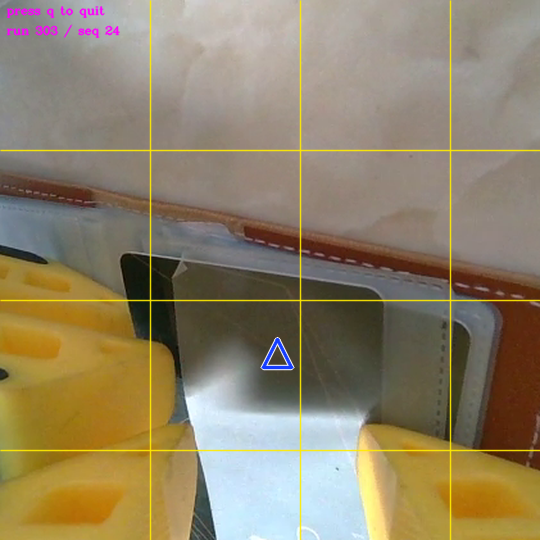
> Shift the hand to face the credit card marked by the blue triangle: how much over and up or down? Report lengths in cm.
left 0.1 centimetres, then up 1.5 centimetres
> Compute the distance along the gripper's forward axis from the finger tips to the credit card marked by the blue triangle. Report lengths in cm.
0.9 centimetres
